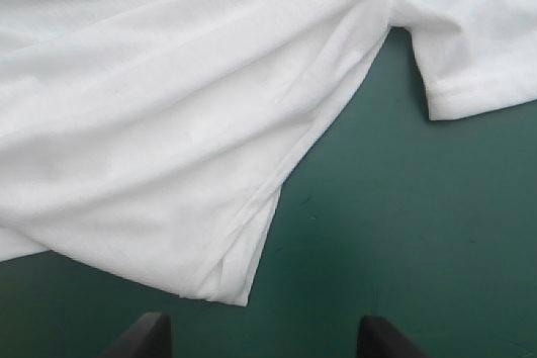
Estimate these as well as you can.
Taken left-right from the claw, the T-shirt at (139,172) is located 2.4 inches left.
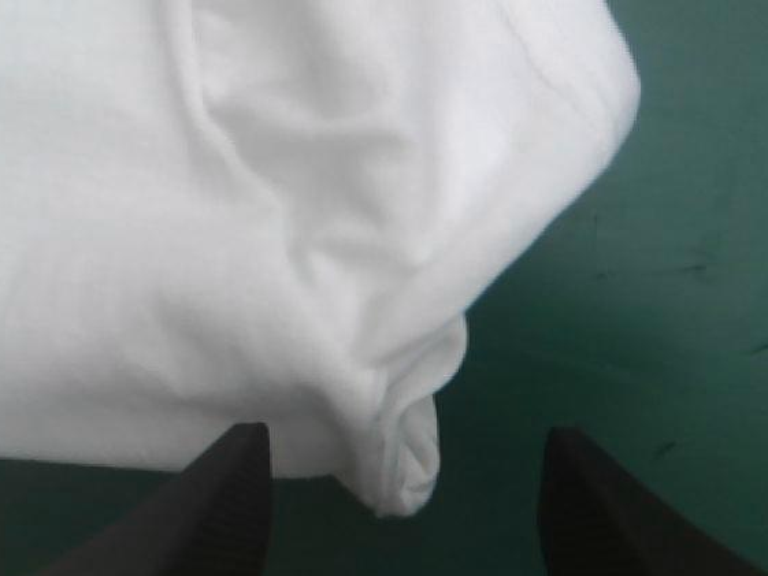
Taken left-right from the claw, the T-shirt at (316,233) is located 0.6 inches left.
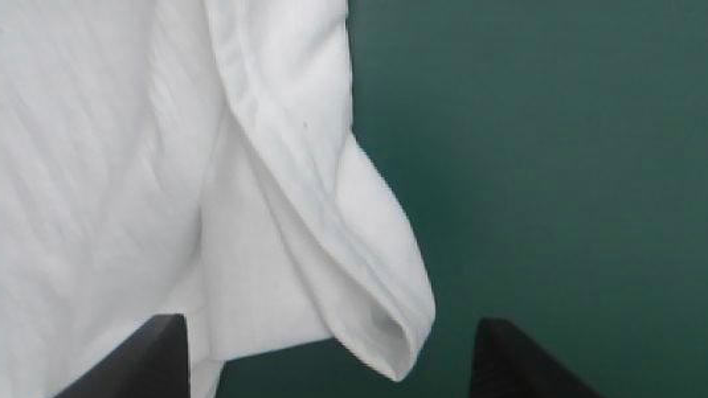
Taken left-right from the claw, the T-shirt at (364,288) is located 0.5 inches right.
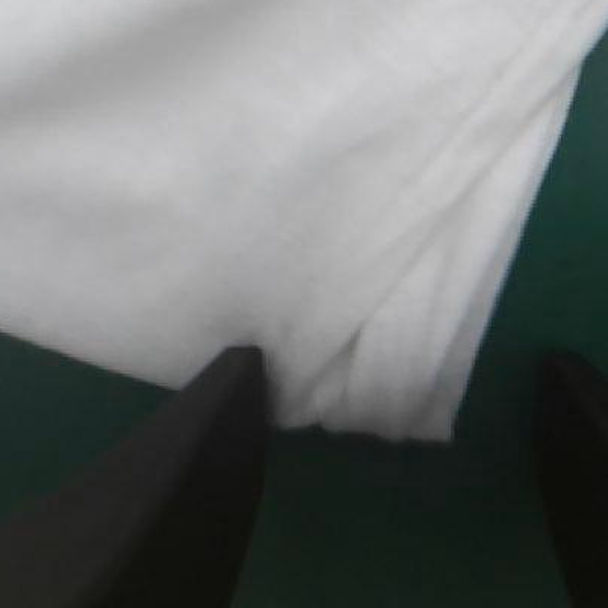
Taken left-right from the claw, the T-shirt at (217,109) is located 1.1 inches left.
